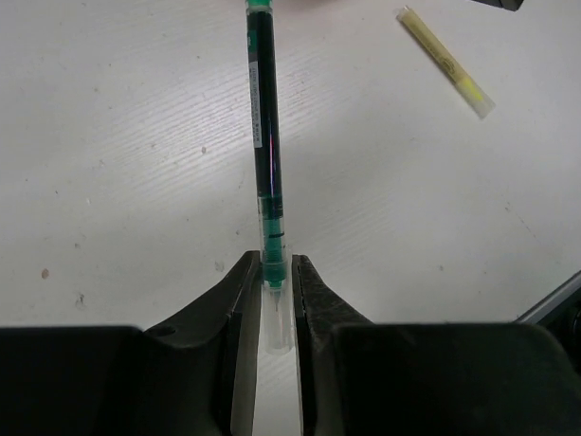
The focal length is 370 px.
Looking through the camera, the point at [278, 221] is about 14.0 cm away.
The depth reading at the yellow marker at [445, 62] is 33.0 cm.
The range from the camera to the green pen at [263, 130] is 13.2 cm.
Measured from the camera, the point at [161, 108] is 26.3 cm away.
